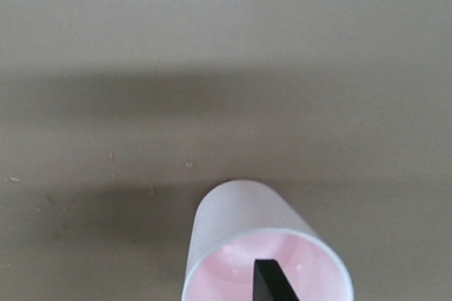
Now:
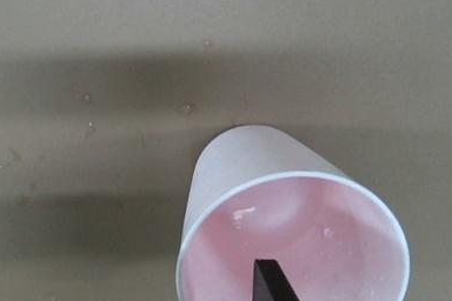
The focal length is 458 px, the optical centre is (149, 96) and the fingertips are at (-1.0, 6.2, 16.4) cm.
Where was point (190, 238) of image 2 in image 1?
[193, 272]
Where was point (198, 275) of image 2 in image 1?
out of view
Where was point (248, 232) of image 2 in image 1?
[240, 270]
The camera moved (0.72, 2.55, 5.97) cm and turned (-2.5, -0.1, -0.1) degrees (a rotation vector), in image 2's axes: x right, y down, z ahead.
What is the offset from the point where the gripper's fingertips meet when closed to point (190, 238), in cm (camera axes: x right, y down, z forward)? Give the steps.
In image 1: (193, 272)
Lens distortion: small, but the point shifts too little to triangulate reliably
Depth ~ 14.6 cm
Right of the camera = (x - centre x) * depth / focal length = (190 - 149) * 14.6 / 458 = 1.3 cm
Down from the camera = (y - centre y) * depth / focal length = (238 - 96) * 14.6 / 458 = 4.5 cm
Offset = (right, down, depth) - fingertips = (1.3, 4.5, 14.6) - (-1.0, 6.2, 16.4) = (2.3, -1.7, -1.8) cm
If I closed now, would that point be between the fingertips? maybe
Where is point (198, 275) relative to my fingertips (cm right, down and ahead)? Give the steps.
In image 1: out of view, so can't triangulate
Depth ~ 18.6 cm
Right of the camera = (x - centre x) * depth / focal length = (198 - 149) * 18.6 / 458 = 2.0 cm
Down from the camera = (y - centre y) * depth / focal length = (275 - 96) * 18.6 / 458 = 7.3 cm
Offset = (right, down, depth) - fingertips = (2.0, 7.3, 18.6) - (-1.0, 6.2, 16.4) = (3.0, 1.1, 2.2) cm
If I closed now, would that point be between the fingertips? no
